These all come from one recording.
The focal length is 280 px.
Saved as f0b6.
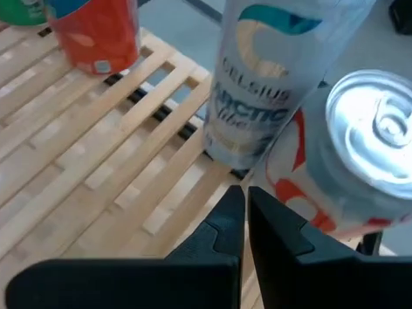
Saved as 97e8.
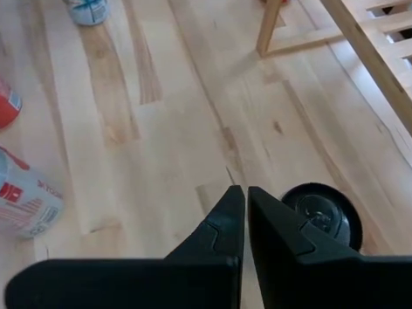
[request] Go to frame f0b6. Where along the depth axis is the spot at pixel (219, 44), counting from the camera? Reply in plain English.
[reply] The spot at pixel (219, 44) sits about 14.0 cm away.
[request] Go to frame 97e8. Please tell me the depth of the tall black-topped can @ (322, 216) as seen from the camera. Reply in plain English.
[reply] Roughly 17.1 cm.
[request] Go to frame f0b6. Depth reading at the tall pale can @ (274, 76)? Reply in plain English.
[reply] Estimated at 12.1 cm.
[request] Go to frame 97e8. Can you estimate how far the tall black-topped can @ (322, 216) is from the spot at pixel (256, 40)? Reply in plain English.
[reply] 33.4 cm
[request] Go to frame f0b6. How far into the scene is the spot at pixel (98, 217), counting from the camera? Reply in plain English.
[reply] 20.5 cm or so.
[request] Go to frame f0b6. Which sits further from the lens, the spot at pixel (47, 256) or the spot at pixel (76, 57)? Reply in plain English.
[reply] I think the spot at pixel (76, 57).
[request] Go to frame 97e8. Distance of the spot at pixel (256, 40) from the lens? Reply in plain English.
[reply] About 42.9 cm.
